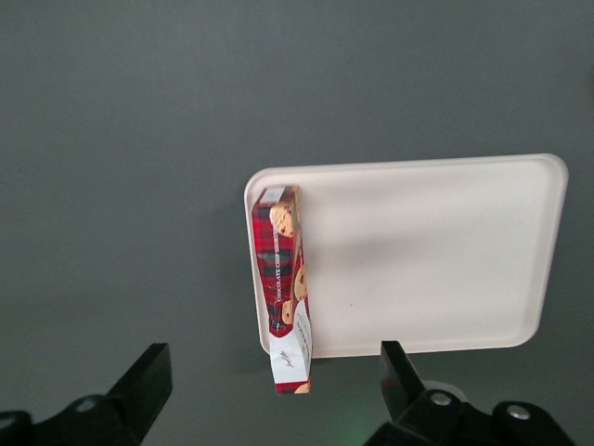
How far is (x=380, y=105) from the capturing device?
0.39m

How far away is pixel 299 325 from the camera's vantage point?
398 mm

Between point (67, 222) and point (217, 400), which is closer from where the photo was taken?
point (67, 222)

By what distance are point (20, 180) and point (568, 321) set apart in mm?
710

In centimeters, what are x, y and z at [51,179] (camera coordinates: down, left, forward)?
(-5.5, 28.6, 41.3)

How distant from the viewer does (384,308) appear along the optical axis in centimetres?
47.7

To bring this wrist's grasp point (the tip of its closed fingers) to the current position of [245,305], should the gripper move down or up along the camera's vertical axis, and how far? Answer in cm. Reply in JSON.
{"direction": "down", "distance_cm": 4.9}

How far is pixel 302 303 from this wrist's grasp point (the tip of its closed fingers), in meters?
0.26

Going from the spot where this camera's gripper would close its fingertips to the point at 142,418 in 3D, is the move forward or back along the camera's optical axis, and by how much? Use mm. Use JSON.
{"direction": "back", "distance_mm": 42}

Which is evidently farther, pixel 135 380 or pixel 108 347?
pixel 108 347

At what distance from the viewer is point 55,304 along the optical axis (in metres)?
0.47

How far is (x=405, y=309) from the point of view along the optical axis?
1.568 ft

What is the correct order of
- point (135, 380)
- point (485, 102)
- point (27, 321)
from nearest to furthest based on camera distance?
point (135, 380), point (485, 102), point (27, 321)

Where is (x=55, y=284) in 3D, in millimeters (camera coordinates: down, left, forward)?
(73, 313, 458)

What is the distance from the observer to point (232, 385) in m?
0.52

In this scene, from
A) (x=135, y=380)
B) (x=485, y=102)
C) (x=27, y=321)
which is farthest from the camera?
(x=27, y=321)

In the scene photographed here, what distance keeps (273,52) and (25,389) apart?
0.57m

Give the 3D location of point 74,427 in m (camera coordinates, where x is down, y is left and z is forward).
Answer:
(0.052, 0.059, 0.094)

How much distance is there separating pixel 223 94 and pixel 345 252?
231mm

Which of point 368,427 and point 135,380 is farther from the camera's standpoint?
point 368,427

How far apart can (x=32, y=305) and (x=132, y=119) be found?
286 mm

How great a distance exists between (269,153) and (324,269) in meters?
0.16

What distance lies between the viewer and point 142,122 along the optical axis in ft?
1.28

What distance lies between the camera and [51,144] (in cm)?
39.9

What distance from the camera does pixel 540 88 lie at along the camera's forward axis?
1.258 ft

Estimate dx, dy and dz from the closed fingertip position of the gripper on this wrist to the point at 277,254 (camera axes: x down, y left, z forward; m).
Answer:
(-0.028, 0.008, 0.173)

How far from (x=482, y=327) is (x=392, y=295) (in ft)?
0.44
